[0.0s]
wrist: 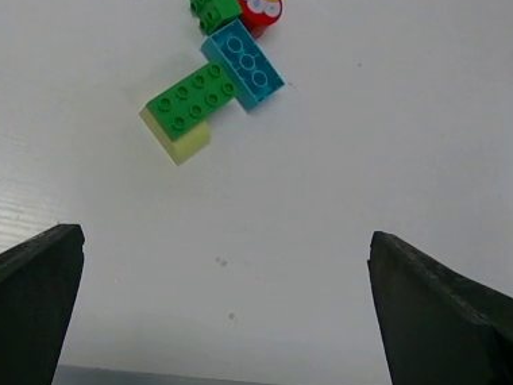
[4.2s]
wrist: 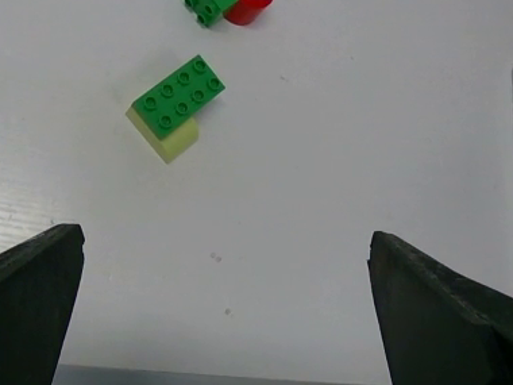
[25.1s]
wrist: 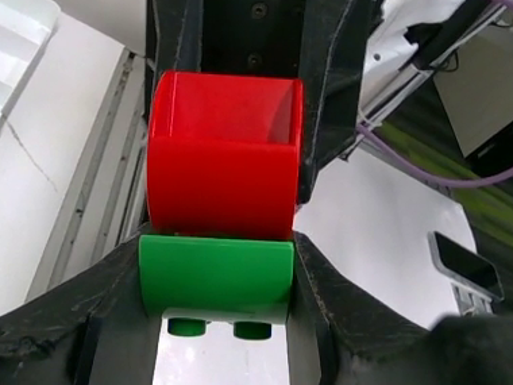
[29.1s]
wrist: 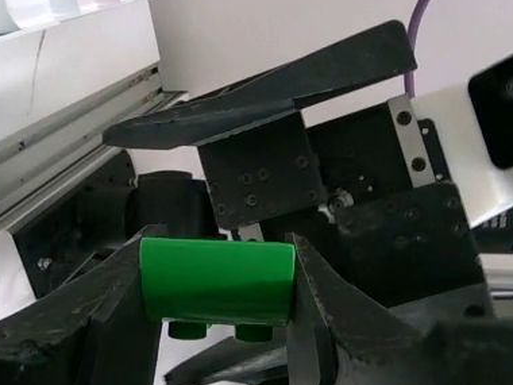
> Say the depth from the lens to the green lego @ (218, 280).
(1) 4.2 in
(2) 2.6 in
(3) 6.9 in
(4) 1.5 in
(1)
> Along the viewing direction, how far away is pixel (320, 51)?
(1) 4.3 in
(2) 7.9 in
(2)
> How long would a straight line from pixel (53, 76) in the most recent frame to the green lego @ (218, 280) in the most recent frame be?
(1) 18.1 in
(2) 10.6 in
(1)
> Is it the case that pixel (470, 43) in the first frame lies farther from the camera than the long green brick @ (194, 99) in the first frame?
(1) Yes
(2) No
(1)
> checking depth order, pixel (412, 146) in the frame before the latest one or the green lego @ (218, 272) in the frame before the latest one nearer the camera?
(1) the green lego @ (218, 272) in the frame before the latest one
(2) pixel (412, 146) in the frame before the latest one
(1)
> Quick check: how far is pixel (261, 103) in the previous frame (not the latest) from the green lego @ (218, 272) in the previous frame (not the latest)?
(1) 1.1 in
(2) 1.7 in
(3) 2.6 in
(2)
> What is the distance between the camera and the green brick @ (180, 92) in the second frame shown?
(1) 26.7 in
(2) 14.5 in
(2)
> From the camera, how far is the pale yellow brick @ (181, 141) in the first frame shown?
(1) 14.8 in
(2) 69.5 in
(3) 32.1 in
(1)
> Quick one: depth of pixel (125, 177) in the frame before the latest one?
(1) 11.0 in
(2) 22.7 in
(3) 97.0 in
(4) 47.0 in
(2)
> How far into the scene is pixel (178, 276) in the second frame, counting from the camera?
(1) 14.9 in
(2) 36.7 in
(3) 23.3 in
(1)
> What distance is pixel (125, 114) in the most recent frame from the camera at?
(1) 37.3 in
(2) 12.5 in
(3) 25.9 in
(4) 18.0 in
(3)
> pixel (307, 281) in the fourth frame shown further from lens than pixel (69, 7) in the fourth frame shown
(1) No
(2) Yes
(1)
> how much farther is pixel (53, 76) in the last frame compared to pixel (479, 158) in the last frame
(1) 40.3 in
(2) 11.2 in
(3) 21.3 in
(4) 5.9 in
(2)
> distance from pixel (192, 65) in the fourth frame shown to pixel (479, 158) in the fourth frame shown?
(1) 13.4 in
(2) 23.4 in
(2)
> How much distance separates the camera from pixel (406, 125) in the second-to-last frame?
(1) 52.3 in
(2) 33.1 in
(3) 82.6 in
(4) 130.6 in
(4)
